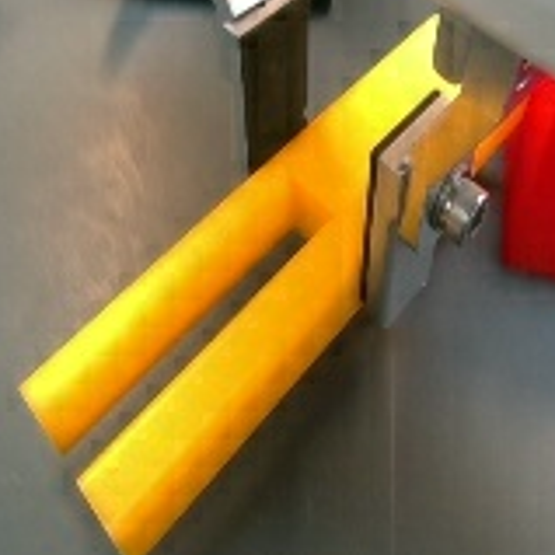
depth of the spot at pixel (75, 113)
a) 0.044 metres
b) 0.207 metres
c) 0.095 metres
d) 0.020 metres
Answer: b) 0.207 metres
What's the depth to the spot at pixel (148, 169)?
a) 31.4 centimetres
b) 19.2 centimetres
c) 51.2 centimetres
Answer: b) 19.2 centimetres
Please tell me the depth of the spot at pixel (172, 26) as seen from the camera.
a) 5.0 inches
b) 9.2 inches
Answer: b) 9.2 inches
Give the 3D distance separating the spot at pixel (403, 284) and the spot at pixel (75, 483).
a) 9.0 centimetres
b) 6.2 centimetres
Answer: a) 9.0 centimetres
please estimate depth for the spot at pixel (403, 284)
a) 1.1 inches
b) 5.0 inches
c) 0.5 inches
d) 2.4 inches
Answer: b) 5.0 inches
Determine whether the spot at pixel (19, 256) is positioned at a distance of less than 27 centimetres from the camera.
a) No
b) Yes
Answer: b) Yes
